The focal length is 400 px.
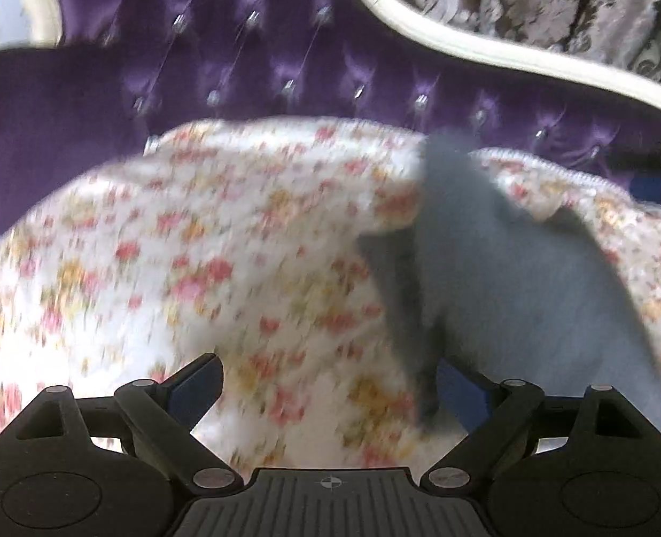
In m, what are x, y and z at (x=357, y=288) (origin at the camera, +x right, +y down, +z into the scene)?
(0.019, 0.015, 0.287)

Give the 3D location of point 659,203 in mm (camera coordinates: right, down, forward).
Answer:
(564, -112, 501)

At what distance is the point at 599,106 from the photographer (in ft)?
1.530

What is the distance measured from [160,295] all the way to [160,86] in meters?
0.353

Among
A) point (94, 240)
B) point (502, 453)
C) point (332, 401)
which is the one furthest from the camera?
point (94, 240)

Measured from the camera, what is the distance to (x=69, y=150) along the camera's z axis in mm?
372

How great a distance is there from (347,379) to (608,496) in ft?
0.620

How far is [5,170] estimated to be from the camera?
296mm

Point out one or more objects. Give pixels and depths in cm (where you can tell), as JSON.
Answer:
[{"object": "floral-print cover", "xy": [132, 254], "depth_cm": 29.5}, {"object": "purple tufted sofa", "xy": [239, 52], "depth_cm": 48.5}, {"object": "grey-blue garment", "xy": [511, 276]}]

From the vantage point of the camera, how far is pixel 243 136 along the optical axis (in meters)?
0.474

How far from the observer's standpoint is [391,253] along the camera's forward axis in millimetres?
319

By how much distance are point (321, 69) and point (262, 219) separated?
0.973ft

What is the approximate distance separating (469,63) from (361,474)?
0.584m

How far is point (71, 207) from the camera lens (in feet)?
1.091

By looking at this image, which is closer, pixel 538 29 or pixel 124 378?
pixel 124 378

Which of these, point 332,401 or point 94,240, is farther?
point 94,240

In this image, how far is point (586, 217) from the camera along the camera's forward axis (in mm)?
423

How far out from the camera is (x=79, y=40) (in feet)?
1.230
